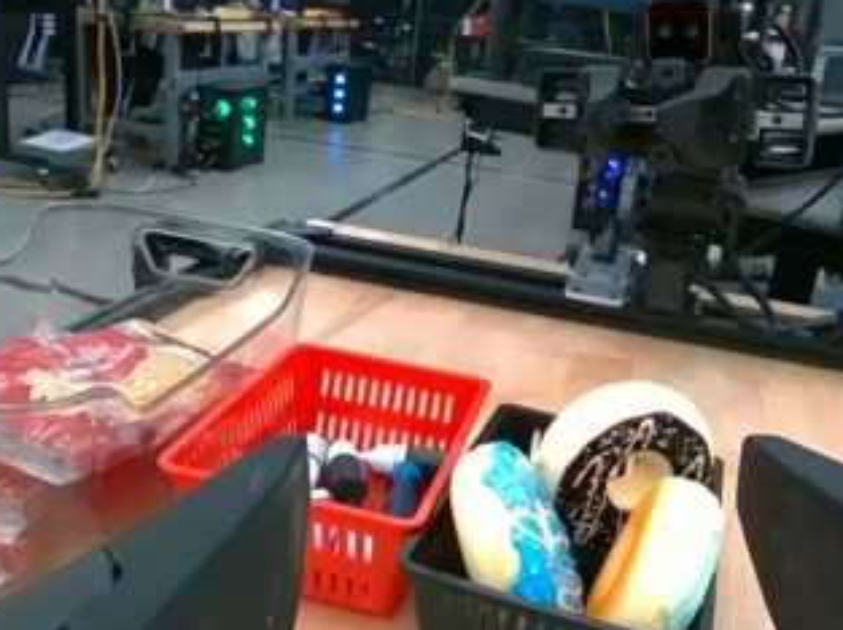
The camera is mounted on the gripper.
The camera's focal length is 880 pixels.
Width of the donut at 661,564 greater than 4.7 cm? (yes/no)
no

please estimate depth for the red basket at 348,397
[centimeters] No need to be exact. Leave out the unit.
48

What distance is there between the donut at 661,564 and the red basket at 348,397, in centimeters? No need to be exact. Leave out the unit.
22

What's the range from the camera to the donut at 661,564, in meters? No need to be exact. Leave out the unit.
0.31

